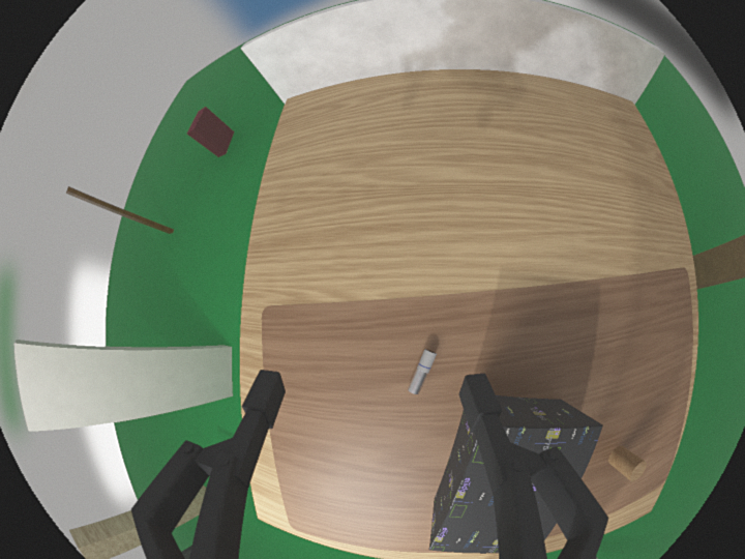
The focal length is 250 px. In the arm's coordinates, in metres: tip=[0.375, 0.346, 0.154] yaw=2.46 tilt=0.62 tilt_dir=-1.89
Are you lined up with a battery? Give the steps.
Battery: pixel (421, 372)
Spot straight below the gripper: (412, 346)
Offset right in the image ≈ 0.012 m
Offset up in the image ≈ -0.026 m
Image right, in the arm's axes = (cos(yaw), sin(yaw)) = (cos(2.46), sin(2.46)) = (-0.777, 0.630)
Image up, in the arm's axes = (-sin(yaw), cos(yaw)) = (-0.630, -0.777)
Move = offset right * image right + offset up * image up = 0.012 * (-0.777, 0.630) + (-0.026) * (-0.630, -0.777) = (0.007, 0.028) m
Goal = tip + move = (0.375, 0.346) + (0.007, 0.028) = (0.382, 0.374) m
Distance to move = sqrt(0.007^2 + 0.028^2) = 0.029 m
Lined up (within 0.02 m)? 0.029 >= 0.02, so no
